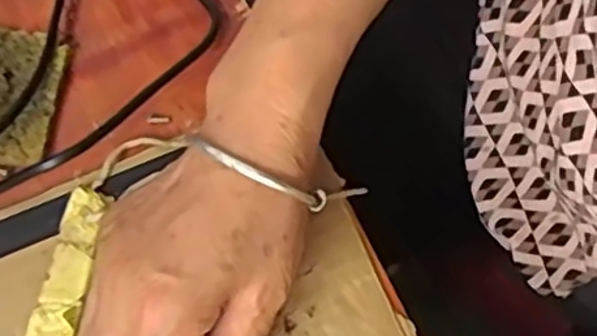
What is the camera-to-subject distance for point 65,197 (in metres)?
0.369

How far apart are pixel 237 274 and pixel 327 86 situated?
0.266 feet

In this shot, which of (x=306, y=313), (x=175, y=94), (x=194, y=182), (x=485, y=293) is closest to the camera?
(x=194, y=182)

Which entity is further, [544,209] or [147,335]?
[544,209]

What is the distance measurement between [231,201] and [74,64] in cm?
14.1

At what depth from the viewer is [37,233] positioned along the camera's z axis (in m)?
0.369

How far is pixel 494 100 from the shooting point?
0.398 meters

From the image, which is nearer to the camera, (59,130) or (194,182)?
(194,182)

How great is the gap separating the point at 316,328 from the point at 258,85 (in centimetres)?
10.9

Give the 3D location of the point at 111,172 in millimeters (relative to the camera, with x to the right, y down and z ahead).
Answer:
(-83, 2, 369)

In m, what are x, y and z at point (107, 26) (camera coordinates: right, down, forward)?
(-0.090, -0.068, 0.396)

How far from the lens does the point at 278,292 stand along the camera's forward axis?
0.303 meters

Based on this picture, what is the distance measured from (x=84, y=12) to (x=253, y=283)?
0.179m

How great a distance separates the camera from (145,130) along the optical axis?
375 millimetres

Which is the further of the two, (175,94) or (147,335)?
(175,94)

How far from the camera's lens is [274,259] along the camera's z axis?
29.7cm

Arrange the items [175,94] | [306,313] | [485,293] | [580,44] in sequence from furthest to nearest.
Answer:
1. [485,293]
2. [175,94]
3. [306,313]
4. [580,44]

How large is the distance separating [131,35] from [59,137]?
5.9 cm

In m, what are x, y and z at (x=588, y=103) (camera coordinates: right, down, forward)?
(0.109, -0.024, 0.284)

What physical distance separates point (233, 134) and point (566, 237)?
7.14 inches

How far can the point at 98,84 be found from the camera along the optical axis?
1.268 ft

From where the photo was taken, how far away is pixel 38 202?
37.1 centimetres

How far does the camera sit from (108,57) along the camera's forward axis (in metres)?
0.391
